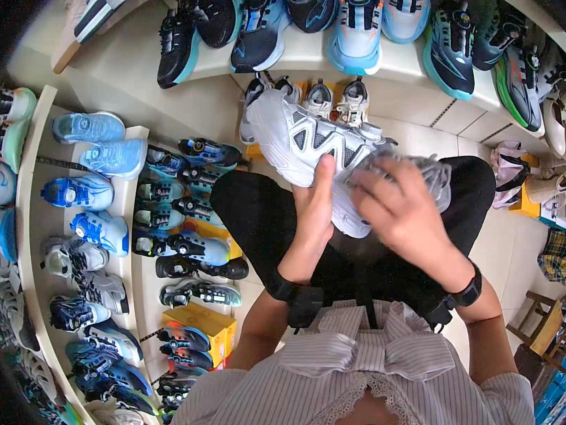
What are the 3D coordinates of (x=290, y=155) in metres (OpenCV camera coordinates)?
(0.007, -0.065, 0.242)

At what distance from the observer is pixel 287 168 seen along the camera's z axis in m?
0.25

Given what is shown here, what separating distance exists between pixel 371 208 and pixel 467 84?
29.9 centimetres

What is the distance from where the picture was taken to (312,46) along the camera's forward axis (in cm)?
33.7

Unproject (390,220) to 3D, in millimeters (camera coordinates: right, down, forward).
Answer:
(98, 7, 182)

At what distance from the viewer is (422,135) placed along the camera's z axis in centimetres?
80.4

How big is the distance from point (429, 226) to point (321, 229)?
130mm

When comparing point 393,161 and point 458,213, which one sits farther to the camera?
point 458,213

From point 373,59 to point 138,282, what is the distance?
0.97 m

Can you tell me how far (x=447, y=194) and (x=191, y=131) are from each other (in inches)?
28.41

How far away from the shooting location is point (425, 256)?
0.621 feet

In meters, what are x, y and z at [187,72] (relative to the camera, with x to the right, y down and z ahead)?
(-0.223, -0.312, 0.383)

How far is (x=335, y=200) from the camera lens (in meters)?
0.27

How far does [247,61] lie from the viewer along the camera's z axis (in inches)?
11.99

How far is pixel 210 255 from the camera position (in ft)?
2.36

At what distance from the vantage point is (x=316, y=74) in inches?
26.69

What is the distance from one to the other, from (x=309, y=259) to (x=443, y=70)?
379 mm

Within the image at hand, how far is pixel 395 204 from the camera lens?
182 mm

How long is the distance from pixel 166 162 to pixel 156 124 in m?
0.15
